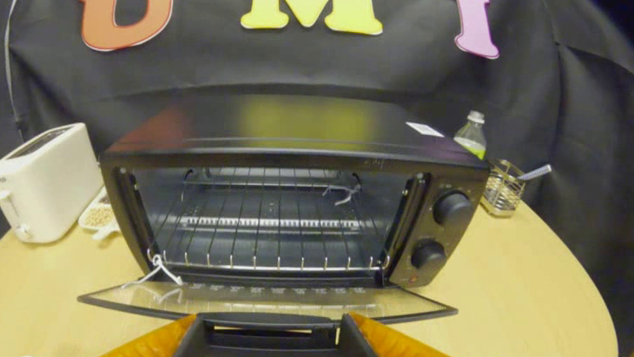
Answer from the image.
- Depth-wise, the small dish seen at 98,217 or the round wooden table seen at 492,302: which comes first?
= round wooden table
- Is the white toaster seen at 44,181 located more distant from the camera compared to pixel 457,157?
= yep
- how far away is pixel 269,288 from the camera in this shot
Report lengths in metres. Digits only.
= 0.296
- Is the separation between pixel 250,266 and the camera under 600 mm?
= yep
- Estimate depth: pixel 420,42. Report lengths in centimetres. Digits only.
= 68.1
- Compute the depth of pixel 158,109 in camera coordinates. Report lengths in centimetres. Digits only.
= 66.1
